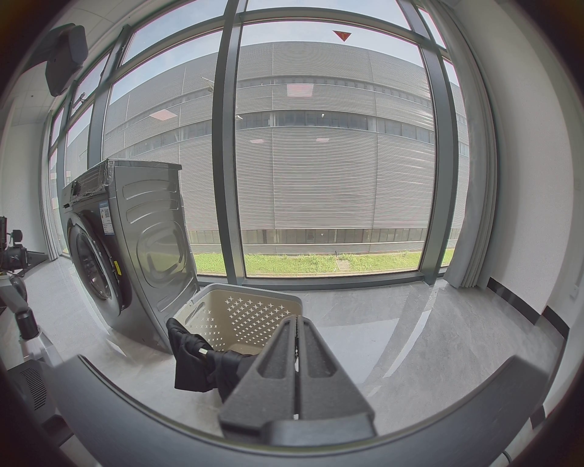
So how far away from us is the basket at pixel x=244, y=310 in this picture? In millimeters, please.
555
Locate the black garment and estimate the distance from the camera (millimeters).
x=195, y=362, 285 mm
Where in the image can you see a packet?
no packet visible
